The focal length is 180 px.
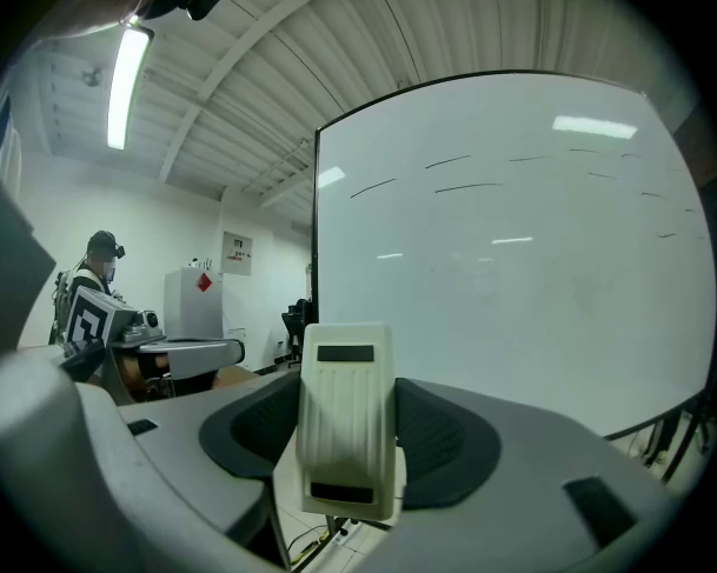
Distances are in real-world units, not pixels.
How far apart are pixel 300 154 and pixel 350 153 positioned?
6.320 feet

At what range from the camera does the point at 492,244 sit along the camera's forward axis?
0.260 m

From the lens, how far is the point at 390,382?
0.085 metres

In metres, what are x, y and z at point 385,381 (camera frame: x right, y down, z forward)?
(0.014, 0.049, 0.085)

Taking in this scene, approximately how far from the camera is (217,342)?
147mm

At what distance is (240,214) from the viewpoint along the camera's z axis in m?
2.209

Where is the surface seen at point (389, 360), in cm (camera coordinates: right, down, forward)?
(1.7, 4.0, 9.0)

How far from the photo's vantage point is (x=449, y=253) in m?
0.296

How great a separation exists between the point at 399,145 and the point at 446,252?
27.7 cm

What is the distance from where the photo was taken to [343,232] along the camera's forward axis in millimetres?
403

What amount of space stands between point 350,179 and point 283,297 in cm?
268.4

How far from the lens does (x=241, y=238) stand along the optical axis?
2.208m

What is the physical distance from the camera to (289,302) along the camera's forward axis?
9.371 feet

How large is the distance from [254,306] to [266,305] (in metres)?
0.197

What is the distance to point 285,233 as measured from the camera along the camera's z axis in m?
2.912

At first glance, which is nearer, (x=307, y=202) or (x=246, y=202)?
(x=246, y=202)

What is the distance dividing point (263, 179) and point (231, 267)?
131.5 centimetres

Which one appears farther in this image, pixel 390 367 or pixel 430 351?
pixel 430 351

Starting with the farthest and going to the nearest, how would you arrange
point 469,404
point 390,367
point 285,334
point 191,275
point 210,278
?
point 285,334 > point 210,278 > point 191,275 > point 390,367 > point 469,404

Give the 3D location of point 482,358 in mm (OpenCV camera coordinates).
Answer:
(212, 122, 258)

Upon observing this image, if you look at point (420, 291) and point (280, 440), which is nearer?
point (280, 440)

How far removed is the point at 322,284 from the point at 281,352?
8.793ft

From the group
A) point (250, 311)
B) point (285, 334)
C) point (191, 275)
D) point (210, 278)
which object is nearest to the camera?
point (191, 275)
